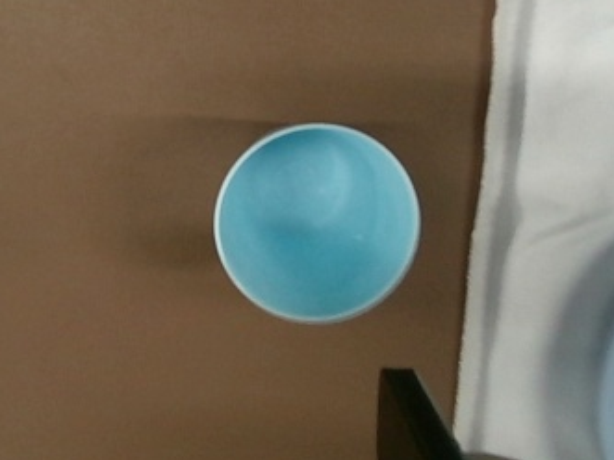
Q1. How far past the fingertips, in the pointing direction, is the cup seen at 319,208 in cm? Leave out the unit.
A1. 18.3

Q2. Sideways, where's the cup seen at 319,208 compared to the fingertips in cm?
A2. 6.2 right

